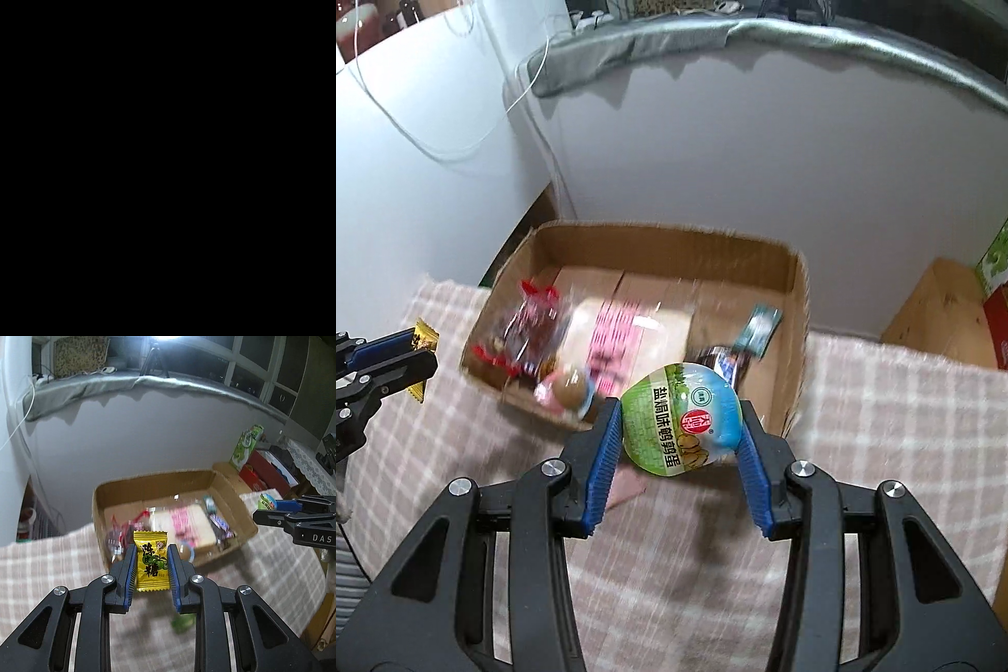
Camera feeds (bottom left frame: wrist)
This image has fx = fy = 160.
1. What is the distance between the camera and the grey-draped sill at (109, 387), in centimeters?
around 39.6 cm
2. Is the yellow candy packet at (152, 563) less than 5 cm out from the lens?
no
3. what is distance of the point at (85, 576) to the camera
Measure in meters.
around 0.206 m
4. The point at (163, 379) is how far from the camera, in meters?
around 0.458 m
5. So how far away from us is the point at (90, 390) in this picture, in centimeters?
around 37.5 cm
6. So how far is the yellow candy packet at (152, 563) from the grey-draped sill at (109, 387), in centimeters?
around 54.3 cm
